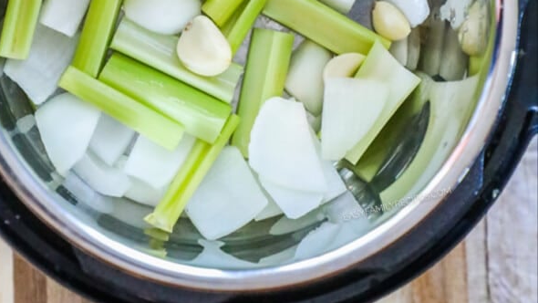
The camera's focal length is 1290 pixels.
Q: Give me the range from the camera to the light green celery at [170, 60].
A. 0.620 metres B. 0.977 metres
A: A
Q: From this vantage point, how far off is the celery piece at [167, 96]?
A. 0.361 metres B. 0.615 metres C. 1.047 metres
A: B
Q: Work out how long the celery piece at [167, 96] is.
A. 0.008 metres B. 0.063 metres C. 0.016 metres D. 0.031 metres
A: B
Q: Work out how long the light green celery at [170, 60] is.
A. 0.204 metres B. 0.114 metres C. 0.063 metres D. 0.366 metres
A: C
